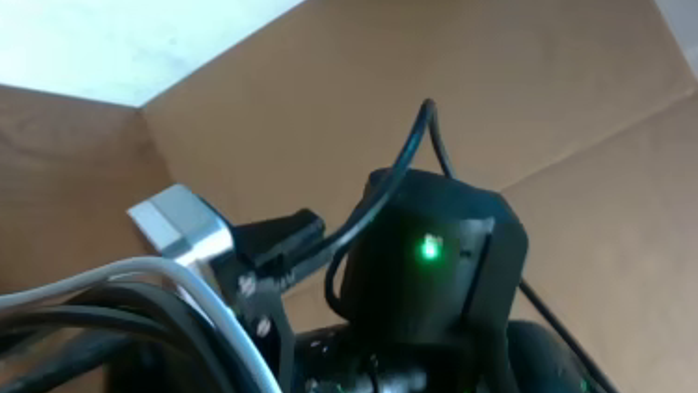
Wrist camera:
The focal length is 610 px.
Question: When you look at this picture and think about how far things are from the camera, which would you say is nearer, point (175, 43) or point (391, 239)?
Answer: point (391, 239)

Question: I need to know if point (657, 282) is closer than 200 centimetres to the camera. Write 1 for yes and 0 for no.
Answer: 1

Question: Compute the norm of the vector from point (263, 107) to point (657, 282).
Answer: ~65 centimetres

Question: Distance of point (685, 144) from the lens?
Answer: ~89 centimetres

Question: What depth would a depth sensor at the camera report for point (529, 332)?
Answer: ~31 centimetres

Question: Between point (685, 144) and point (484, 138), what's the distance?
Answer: ~27 centimetres

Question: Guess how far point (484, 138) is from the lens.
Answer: ~93 centimetres

